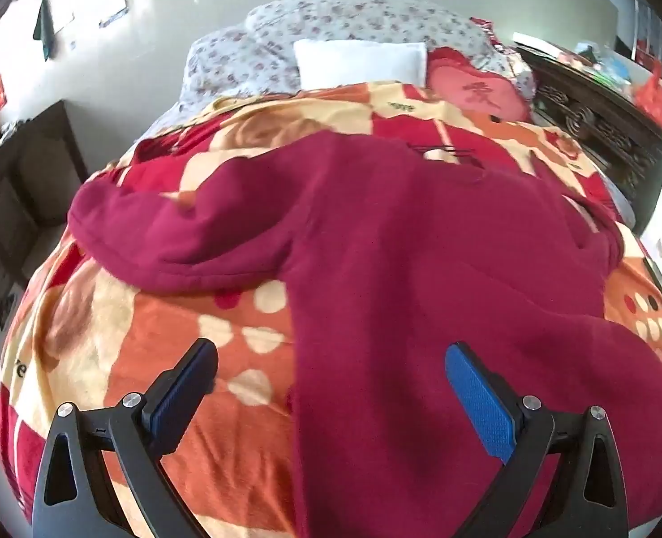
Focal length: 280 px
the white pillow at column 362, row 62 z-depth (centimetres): 63.0
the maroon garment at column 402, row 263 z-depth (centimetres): 22.0
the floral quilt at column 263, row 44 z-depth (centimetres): 65.5
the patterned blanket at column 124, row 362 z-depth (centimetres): 17.9
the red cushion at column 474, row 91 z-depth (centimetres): 66.2
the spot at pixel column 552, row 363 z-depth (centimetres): 16.1
